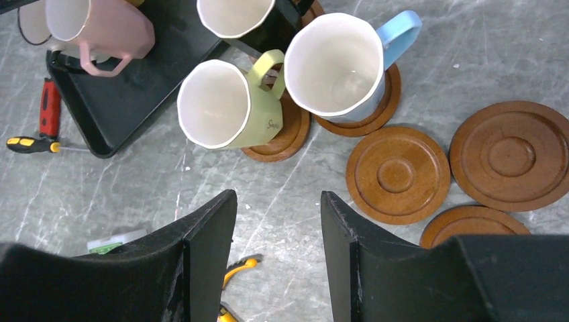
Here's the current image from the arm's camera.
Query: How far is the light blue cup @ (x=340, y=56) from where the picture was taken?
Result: 11.5 inches.
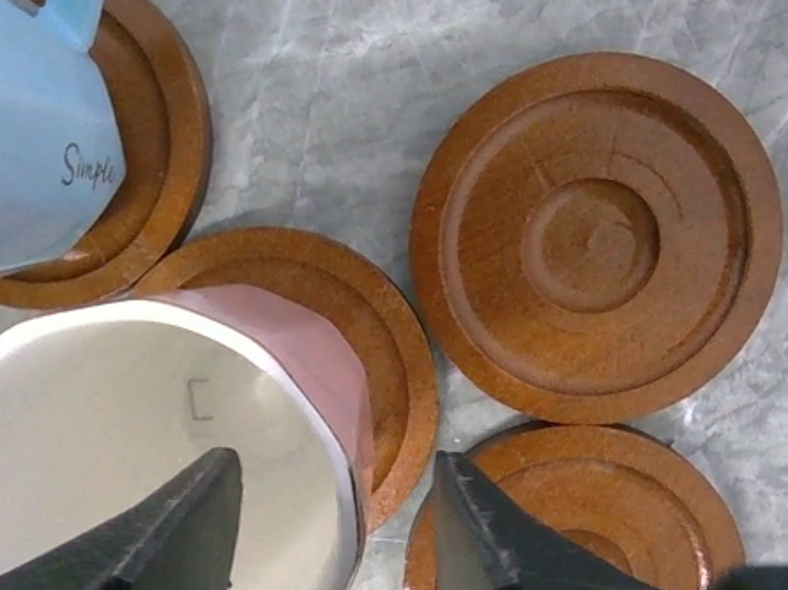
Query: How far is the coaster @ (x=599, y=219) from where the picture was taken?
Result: 9.1 inches.
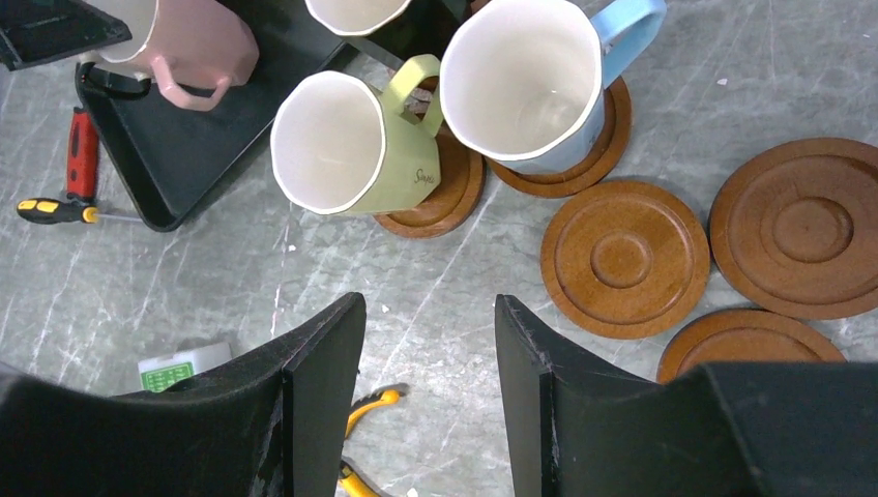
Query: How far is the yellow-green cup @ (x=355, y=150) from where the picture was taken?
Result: 12.7 inches.
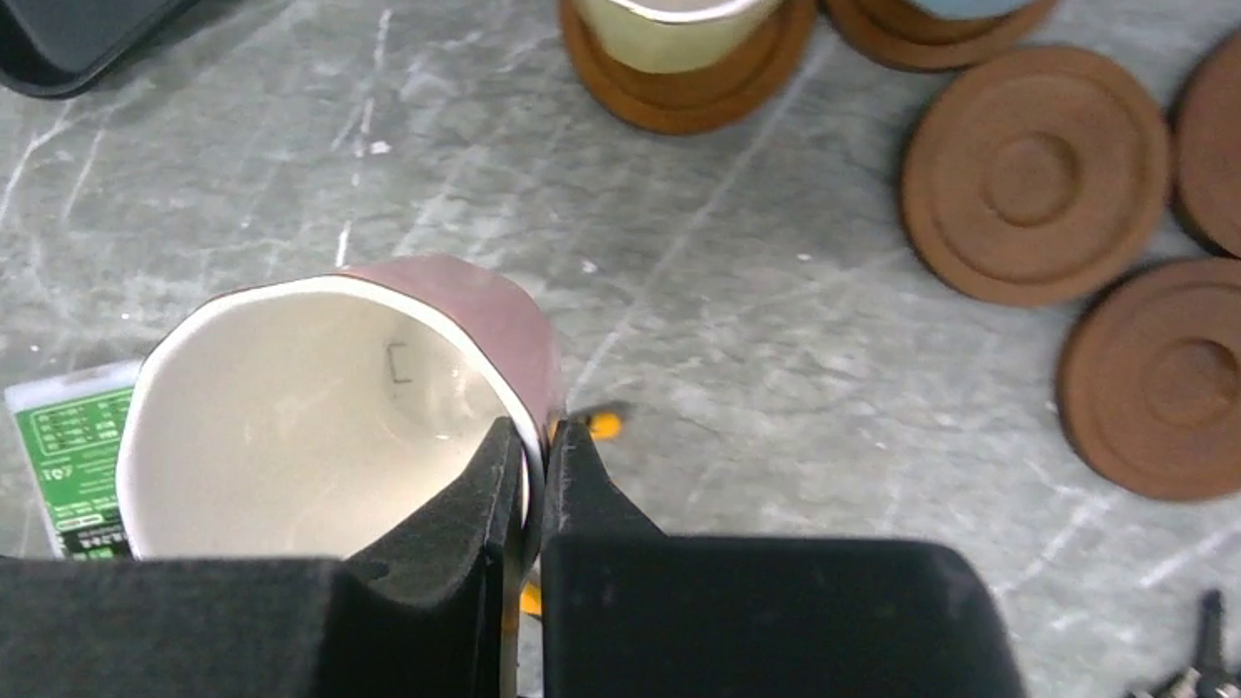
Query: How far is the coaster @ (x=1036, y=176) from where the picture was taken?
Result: 12.3 inches.
